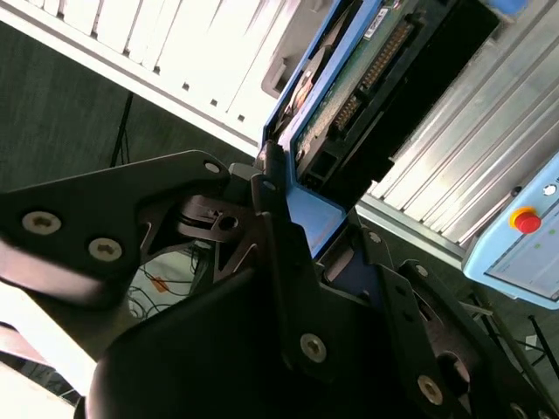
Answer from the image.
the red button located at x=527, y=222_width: 3 centimetres
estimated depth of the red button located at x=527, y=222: 46 centimetres
